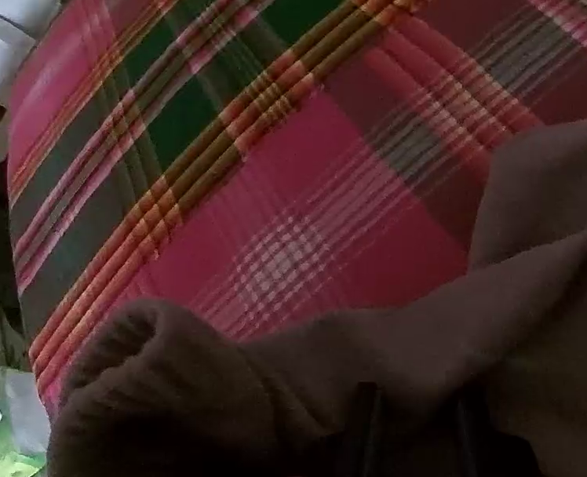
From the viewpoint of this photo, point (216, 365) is 11.0 cm away.
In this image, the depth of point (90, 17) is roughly 33.5 cm.
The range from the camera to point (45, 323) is 25.4 cm.
